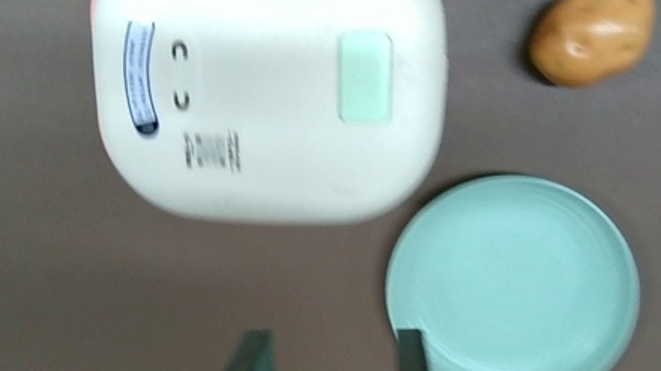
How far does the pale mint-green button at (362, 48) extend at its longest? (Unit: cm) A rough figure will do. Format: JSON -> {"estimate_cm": 4}
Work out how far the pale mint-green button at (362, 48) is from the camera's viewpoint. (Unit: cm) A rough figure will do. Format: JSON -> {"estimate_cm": 28}
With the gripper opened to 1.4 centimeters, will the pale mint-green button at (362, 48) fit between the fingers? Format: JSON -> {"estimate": false}
